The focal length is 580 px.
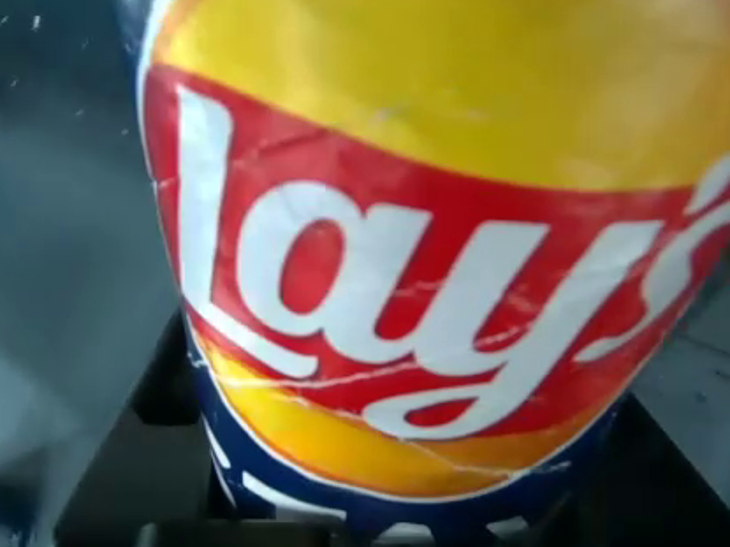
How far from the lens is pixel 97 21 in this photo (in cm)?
34.2

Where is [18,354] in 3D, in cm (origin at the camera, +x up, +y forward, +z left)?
(-5.0, 34.1, 21.6)

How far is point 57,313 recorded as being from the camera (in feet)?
1.17

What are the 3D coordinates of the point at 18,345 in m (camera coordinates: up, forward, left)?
(-0.045, 0.344, 0.218)

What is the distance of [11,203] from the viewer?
0.42 m

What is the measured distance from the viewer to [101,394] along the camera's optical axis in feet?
1.06

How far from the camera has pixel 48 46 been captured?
15.58 inches

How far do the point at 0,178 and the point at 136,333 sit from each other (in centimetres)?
20.0

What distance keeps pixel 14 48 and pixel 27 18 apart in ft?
0.17

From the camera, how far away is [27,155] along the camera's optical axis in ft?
1.45

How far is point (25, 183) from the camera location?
0.43 meters

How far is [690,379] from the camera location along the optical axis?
1.047 ft

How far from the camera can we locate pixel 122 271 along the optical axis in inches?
14.81

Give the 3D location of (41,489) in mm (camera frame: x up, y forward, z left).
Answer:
(-115, 293, 172)
